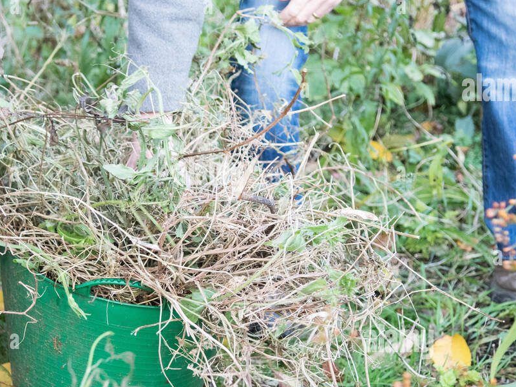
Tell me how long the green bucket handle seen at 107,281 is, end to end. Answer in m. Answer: about 0.132 metres
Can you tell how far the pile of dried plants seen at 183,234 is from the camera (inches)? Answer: about 66.9 inches
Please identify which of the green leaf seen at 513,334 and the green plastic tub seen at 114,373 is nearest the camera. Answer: the green leaf
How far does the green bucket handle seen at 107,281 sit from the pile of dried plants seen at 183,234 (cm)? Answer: about 15.2 centimetres
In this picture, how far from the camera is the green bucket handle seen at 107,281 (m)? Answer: about 1.659 metres
